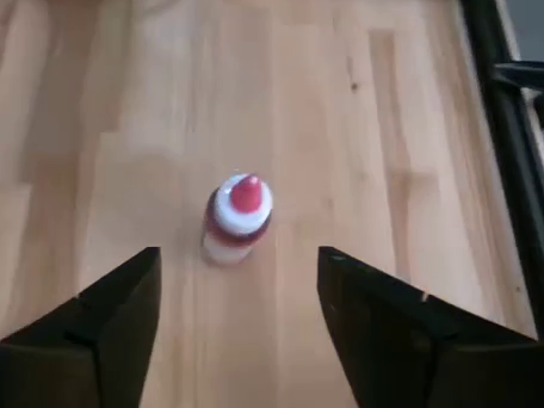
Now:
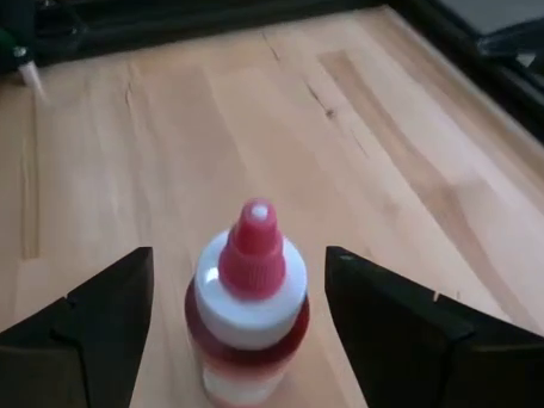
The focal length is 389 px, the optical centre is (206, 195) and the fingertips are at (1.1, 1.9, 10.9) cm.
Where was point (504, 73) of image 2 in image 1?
[501, 99]
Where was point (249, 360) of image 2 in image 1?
[230, 237]
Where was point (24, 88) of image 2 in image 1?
out of view
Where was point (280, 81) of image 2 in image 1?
[328, 44]
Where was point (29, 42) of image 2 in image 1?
out of view
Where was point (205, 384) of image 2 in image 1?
[204, 244]
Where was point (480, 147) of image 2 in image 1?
[450, 149]
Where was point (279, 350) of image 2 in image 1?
[245, 237]
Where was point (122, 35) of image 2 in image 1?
out of view
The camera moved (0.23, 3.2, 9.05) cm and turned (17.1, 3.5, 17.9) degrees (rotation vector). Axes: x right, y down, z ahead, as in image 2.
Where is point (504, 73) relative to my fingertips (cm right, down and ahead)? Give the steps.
Same point in image 1: (501, 99)
Lens distortion: small
Without the rotation = (501, 99) rotated by (-17.1, -3.5, -17.9) degrees = (428, 143)
Parallax in x = 428 - 504 = -76 px
Pixels from centre = 428 - 206 = 222 px
Depth = (focal length * move right - pixels from centre * move ahead) / parallax = (389 * 0.23 - 222 * 9.05) / (-76) = (89.47 - 2009.1) / (-76) = -1919.63 / (-76) = 25.3 cm
Right of the camera ≈ 19.6 cm
Down from the camera ≈ -8.0 cm
Offset = (right, down, depth) - fingertips = (19.6, -8.0, 25.3) - (1.1, 1.9, 10.9) = (18.5, -9.9, 14.4) cm
Between the fingers? no
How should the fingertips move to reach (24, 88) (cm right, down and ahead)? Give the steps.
Same point in image 1: out of view, so can't triangulate
Depth ≈ 28.9 cm
Right of the camera ≈ -13.7 cm
Down from the camera ≈ -8.0 cm
Offset = (right, down, depth) - fingertips = (-13.7, -8.0, 28.9) - (1.1, 1.9, 10.9) = (-14.8, -9.9, 18.0) cm
Between the fingers? no
